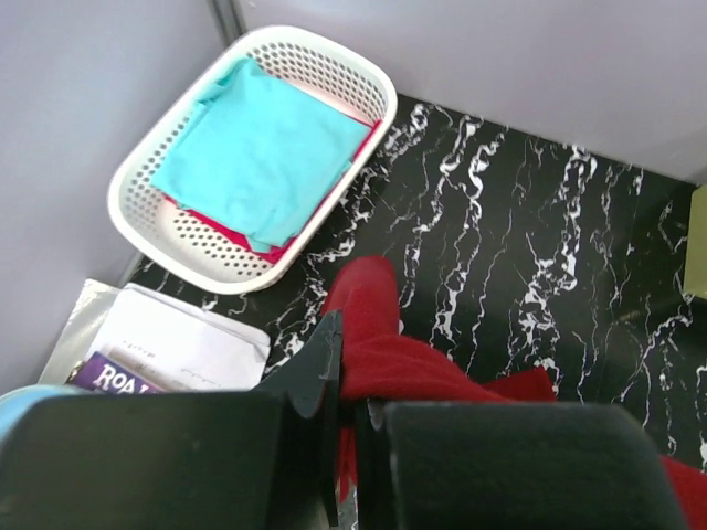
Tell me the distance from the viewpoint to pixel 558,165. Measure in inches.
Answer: 23.7
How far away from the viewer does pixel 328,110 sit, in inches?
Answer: 23.0
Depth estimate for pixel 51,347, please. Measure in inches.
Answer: 20.5
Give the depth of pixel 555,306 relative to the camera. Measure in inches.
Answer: 21.1
